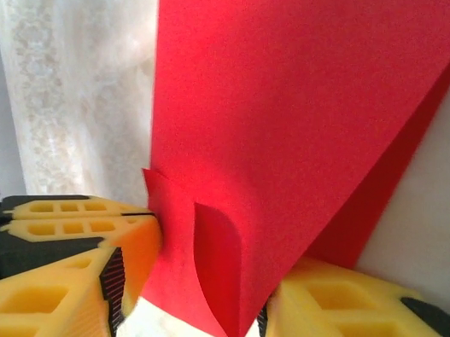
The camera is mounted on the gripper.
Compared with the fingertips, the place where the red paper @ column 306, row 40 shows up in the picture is higher.
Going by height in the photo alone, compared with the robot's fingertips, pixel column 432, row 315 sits lower.
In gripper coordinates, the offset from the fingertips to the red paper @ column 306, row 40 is 3 cm to the right, 6 cm up and 2 cm forward.
